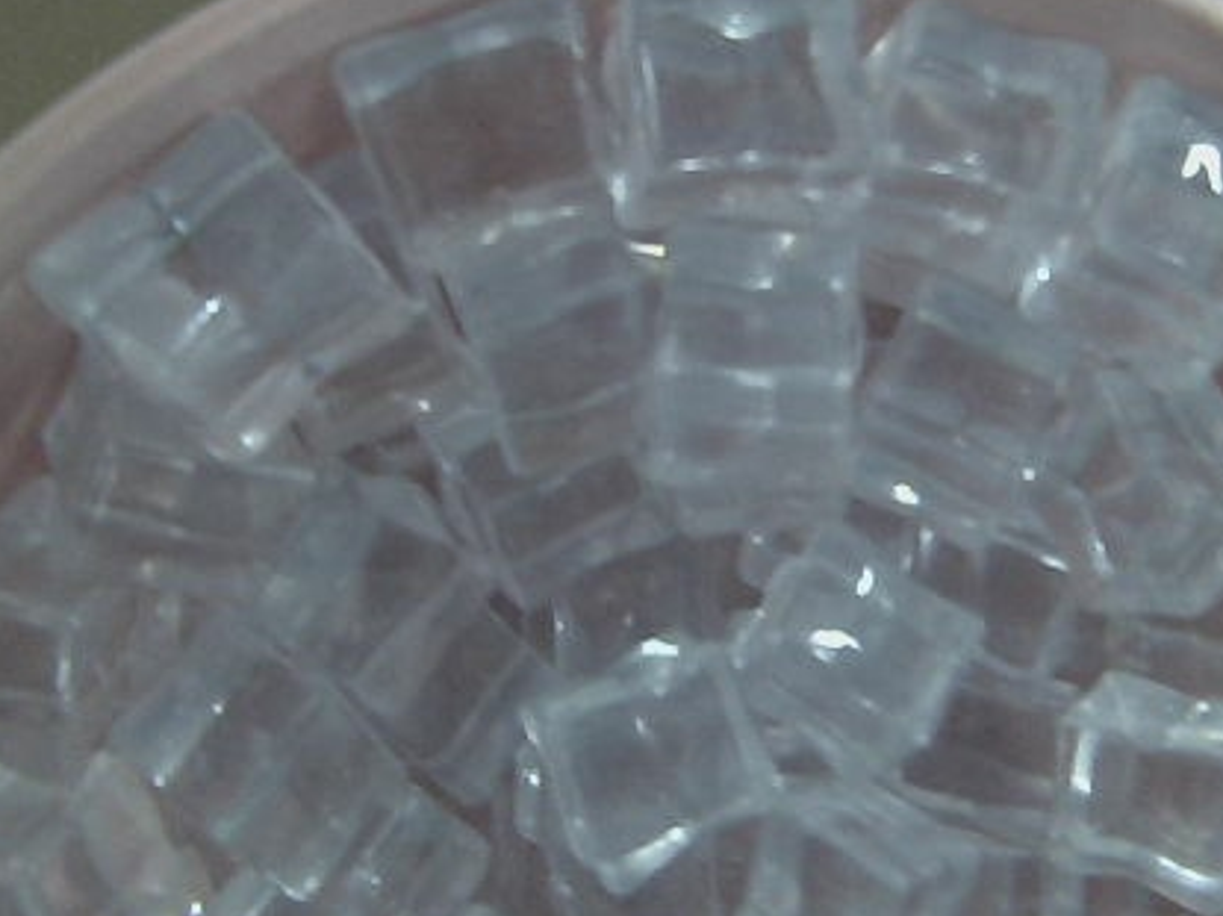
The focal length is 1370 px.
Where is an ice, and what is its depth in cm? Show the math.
Pixel: (732, 63)
Endpoints: (612, 99), (862, 89)
Size in the image = √((862 − 612)² + (99 − 89)²) = 250 px
Physical size ≈ 2.6 cm
Distance from the camera = focal length × physical size / size in the image = 1370 × 2.6 / 250 = 14.2 cm
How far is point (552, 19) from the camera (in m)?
0.132
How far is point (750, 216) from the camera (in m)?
0.147
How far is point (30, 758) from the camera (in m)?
0.148
